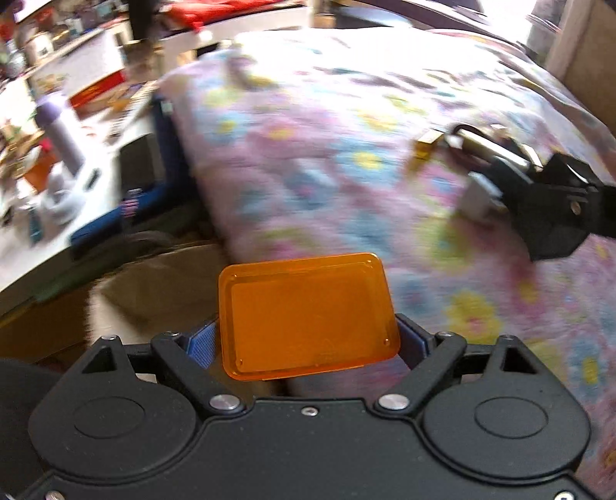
What depth does the camera see the spot at (308,91) at? Report lengths in inches. Digits only.
13.3
I want to know how far the red box at pixel (98,90) is from the camera. Report lengths in inches. Digits only.
20.1
whats closer to the camera the pink flowered cover at pixel (308,154) or the cluttered white table at pixel (96,200)
pink flowered cover
